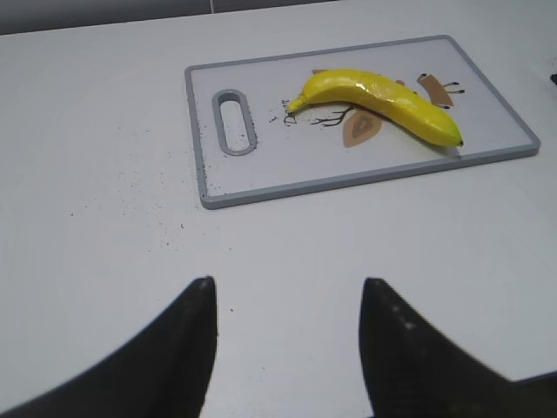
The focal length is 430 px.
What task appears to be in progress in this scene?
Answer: The gripper appears to be positioned to manipulate the items on the white table.
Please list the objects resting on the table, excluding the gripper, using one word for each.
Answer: Board, banana
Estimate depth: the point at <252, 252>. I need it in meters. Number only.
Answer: 0.39
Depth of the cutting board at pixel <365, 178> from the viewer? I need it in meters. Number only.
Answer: 0.44
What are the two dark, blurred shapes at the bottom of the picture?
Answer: The gripper's fingers
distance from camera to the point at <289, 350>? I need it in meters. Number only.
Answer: 0.33
